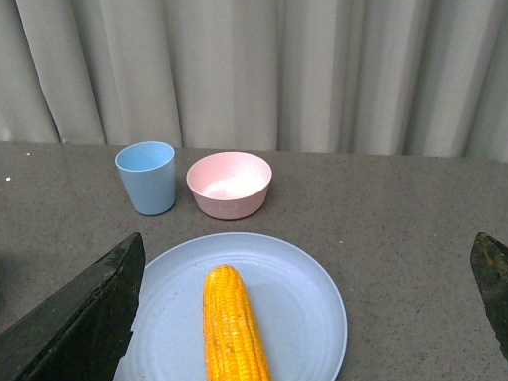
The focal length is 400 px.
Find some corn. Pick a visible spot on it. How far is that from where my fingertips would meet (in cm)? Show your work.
Where the fingertips would meet: pixel (298, 242), depth ≈ 10.0 cm
Corn: pixel (235, 329), depth ≈ 34.1 cm
Forward = object depth - fingertip depth = 34.1 - 10.0 = 24.1 cm
Right of the fingertips ≈ -3.5 cm
Down from the fingertips ≈ 13.0 cm
Total distance = √(forward² + right² + down²) = √(24.1² + (-3.5)² + 13.0²) = 27.6 cm
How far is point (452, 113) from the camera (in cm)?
65.9
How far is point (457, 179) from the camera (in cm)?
62.9
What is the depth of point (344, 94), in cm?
67.5
